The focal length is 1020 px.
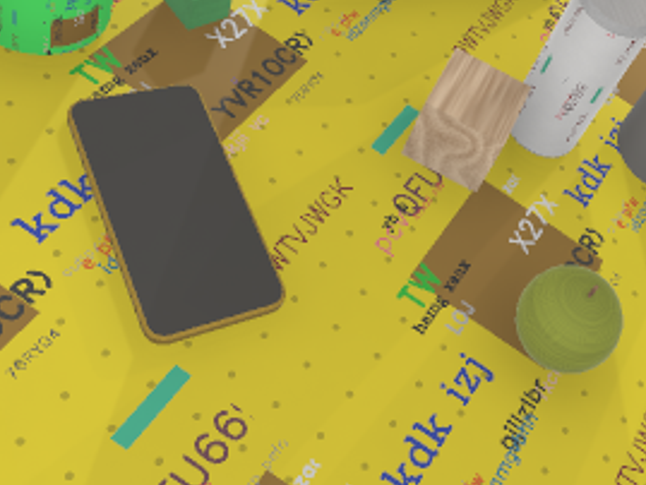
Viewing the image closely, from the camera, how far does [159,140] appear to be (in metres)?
0.616

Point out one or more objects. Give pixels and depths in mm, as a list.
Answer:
- phone (174, 212): 594 mm
- cube (467, 121): 612 mm

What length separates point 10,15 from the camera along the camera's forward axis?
0.606 m

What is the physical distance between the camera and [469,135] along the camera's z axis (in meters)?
0.618

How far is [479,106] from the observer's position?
62.0cm

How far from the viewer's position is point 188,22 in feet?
2.191

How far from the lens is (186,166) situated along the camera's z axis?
61.1 centimetres

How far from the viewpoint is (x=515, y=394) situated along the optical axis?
58.7cm
